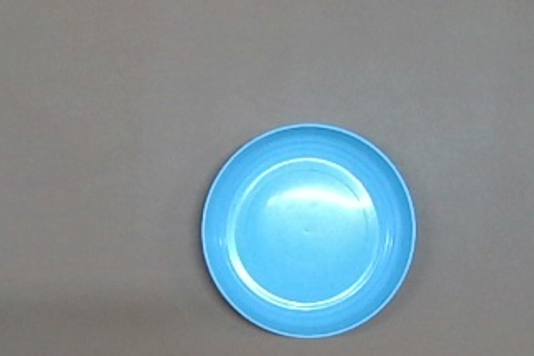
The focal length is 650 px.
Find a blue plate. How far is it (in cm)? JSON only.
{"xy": [308, 212], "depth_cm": 61.0}
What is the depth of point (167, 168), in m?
0.614
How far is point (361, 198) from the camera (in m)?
0.609
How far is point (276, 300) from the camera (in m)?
0.612
